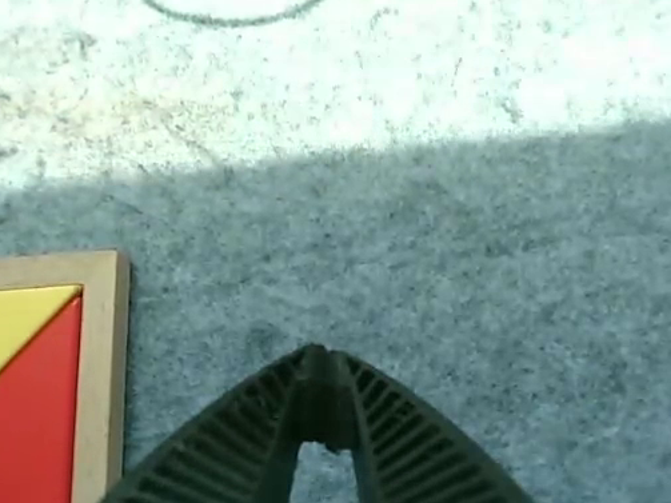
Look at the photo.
1. Depth reading at the spot at pixel (179, 398)?
around 17.2 cm
2. The spot at pixel (103, 222) is how far from the camera?
around 18.8 cm
3. What is the Euclidean distance between the spot at pixel (15, 376) and the spot at pixel (478, 36)?
around 16.8 cm
4. What depth does the camera see the spot at pixel (15, 376) at?
around 16.9 cm
5. Is the spot at pixel (99, 88) nearer to the camera than the spot at pixel (274, 347), or the other way round?
the spot at pixel (274, 347)
